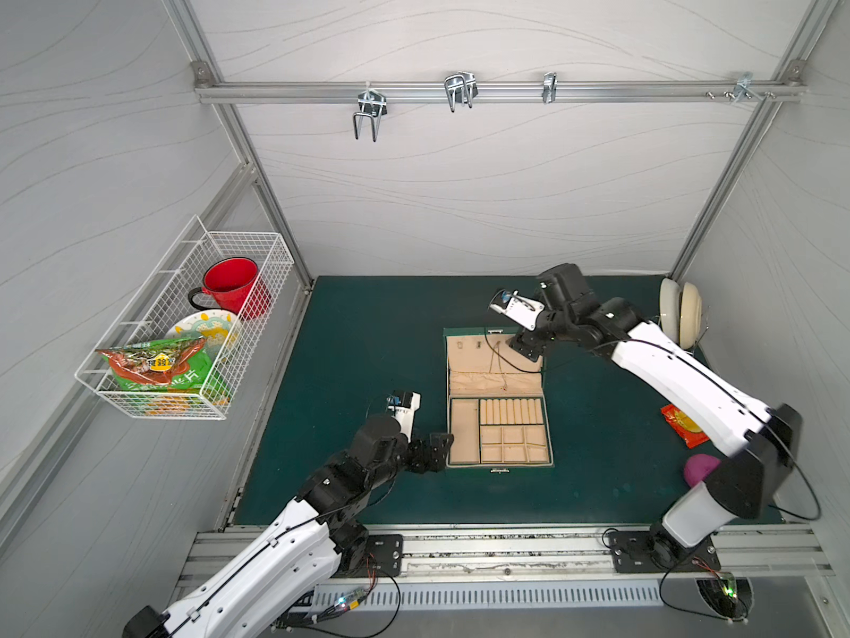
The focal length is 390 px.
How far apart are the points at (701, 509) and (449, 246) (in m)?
0.893
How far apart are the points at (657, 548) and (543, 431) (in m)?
0.293
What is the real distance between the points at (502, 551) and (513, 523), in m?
0.053
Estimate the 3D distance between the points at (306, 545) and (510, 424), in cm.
46.4
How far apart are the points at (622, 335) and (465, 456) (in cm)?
46.4
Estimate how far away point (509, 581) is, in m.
0.735
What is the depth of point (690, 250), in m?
1.166
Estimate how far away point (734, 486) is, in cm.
45.9
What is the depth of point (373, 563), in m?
0.739
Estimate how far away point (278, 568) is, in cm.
49.4
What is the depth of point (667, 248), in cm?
119.4
